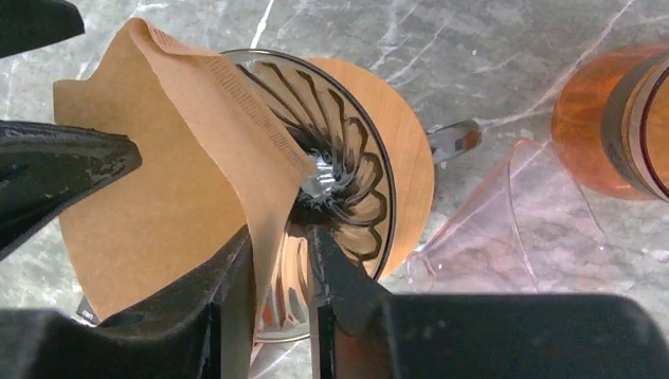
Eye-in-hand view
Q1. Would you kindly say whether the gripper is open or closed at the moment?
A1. Closed, pinching something

Q2. Please compare the point at <451, 14> and the filter at <162, 167> and say which is nearer to the camera.
A2. The filter at <162, 167>

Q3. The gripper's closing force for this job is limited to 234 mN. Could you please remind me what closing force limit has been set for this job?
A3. 234 mN

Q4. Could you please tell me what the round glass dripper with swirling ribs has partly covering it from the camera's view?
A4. The brown paper filter is over part of the glass dripper.

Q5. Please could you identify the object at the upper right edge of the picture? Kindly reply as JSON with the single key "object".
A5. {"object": "orange transparent container"}

